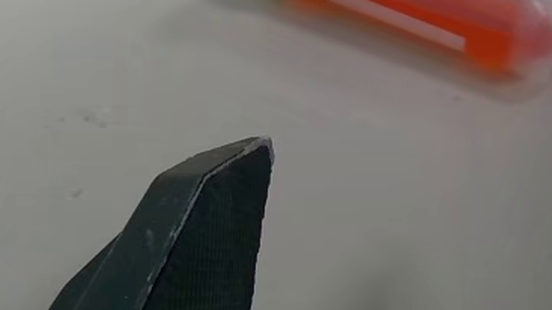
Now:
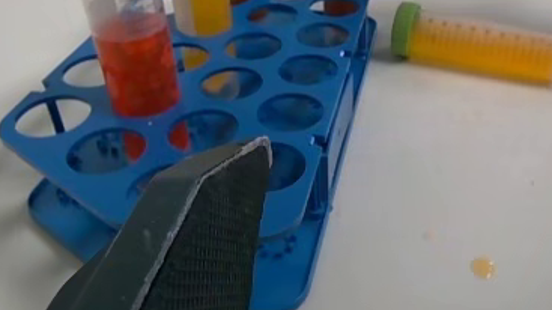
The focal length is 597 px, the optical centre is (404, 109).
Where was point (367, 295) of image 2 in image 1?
out of view
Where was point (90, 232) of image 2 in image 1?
out of view
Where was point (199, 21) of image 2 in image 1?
out of view
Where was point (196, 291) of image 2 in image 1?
on the gripper
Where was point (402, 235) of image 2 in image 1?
out of view
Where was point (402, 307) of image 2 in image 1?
out of view
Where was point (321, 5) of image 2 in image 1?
out of view
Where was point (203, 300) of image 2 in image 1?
on the gripper
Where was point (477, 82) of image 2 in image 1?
out of view
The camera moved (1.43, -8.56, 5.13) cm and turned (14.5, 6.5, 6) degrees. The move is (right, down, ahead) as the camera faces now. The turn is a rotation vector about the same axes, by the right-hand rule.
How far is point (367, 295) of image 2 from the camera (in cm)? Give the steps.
Same point in image 1: out of view, so can't triangulate
Depth ≈ 22.7 cm
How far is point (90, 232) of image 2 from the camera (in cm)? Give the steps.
Same point in image 1: out of view, so can't triangulate
Depth ≈ 23.7 cm
